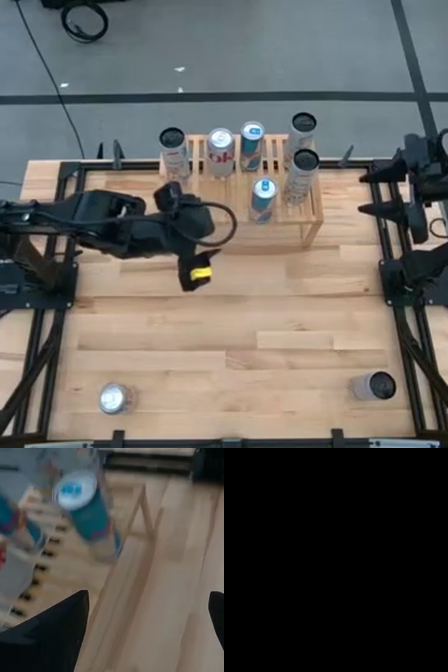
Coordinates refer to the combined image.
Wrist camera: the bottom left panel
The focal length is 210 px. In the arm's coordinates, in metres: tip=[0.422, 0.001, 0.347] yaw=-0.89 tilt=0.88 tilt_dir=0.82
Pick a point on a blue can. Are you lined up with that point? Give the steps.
Blue can: pixel (85, 509)
Going straight down, the gripper lands at: (170, 664)
Gap right in the image ~ -0.073 m
Gap up in the image ~ 0.127 m
Image right, in the arm's axes = (cos(yaw), sin(yaw)) = (cos(-0.89), sin(-0.89)) = (0.629, -0.777)
Image up, in the arm's axes = (-sin(yaw), cos(yaw)) = (0.777, 0.629)
Move = gap right * image right + gap up * image up = -0.073 * (0.629, -0.777) + 0.127 * (0.777, 0.629) = (0.053, 0.137) m
Target = tip + move = (0.422, 0.001) + (0.053, 0.137) = (0.475, 0.138) m
Length of the move = sqrt(0.053**2 + 0.137**2) = 0.147 m
Lined up (within 0.02 m)? 0.147 >= 0.02, so no
